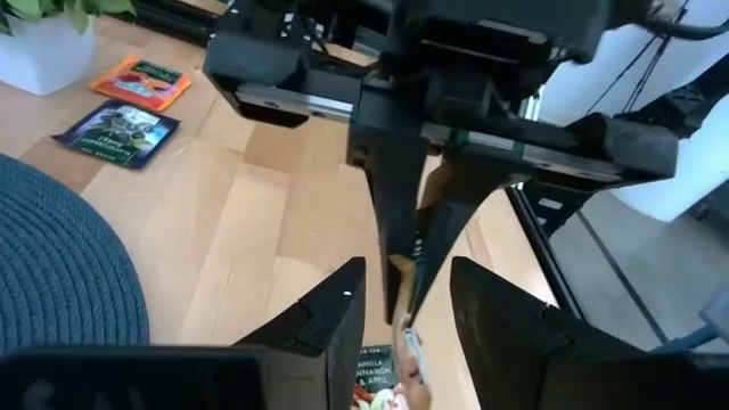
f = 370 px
Q: Suppose I mirror this picture across its horizontal axis. Would the dark green vanilla sachet near [120, 134] then appear on the right or left? Format: JSON
A: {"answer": "left"}
Q: If I widen the canvas only on the side opposite where the dark green vanilla sachet near [120, 134] lies relative to the gripper, do I extend the right or left edge? Format: JSON
A: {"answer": "right"}
